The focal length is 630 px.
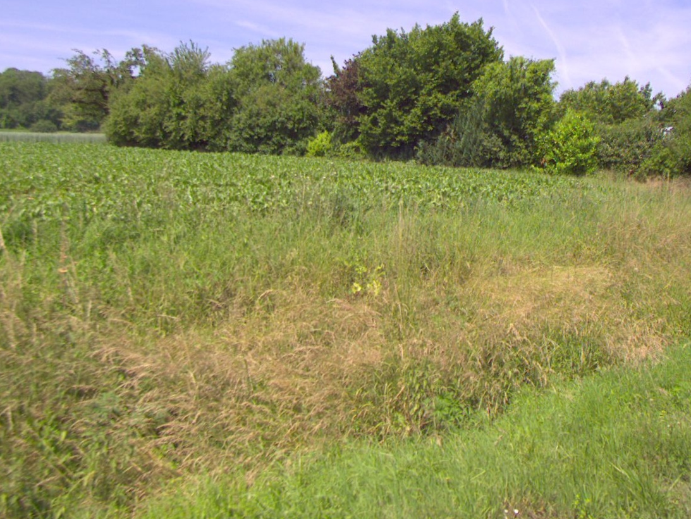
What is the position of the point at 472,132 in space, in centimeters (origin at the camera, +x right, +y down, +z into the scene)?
(581, -555, 2813)

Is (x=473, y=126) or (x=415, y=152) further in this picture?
(x=415, y=152)

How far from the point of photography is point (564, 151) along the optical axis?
25.5 metres

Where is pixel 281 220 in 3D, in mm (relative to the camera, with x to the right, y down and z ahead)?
(-787, -464, 7801)

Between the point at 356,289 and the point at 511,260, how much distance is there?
3381 millimetres

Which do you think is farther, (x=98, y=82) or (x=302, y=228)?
(x=98, y=82)

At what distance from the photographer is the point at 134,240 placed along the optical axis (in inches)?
262

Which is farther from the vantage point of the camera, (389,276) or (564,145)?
(564,145)

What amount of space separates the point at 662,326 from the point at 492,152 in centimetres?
2112

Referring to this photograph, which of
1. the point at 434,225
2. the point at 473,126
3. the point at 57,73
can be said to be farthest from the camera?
the point at 57,73

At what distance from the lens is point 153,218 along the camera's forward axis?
7.02m

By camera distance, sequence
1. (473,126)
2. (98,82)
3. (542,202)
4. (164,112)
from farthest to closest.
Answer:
(98,82) → (164,112) → (473,126) → (542,202)

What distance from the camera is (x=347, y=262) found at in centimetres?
745

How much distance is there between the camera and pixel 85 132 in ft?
184

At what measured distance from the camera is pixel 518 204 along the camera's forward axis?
40.1 feet

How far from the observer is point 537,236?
1031cm

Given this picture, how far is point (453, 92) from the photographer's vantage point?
1159 inches

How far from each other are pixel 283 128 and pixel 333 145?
319 cm

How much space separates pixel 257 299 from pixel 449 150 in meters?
24.0

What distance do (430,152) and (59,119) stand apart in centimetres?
3364

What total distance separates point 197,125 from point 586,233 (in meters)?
30.4

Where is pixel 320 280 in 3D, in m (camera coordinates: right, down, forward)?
(-0.26, 0.22, 6.82)

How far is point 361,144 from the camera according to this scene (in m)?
32.5
